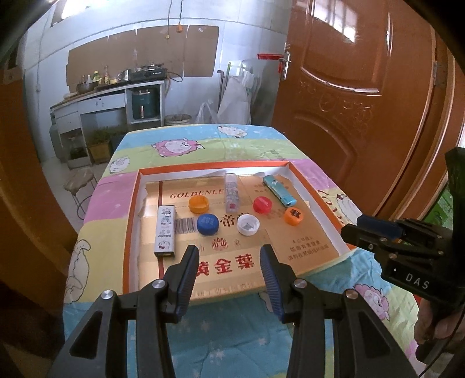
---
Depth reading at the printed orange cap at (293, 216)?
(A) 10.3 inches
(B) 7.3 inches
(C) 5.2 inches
A
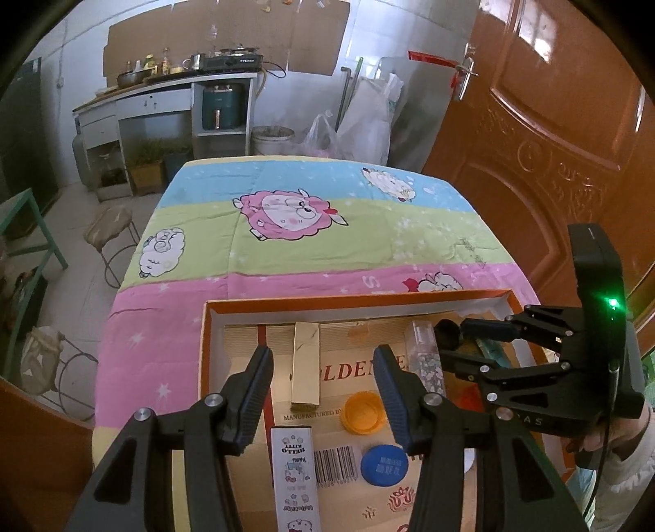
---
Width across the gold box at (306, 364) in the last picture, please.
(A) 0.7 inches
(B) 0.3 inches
A
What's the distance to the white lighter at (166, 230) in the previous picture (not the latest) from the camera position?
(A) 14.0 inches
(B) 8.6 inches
B
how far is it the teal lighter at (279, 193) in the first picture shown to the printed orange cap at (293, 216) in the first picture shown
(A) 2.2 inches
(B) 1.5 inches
A
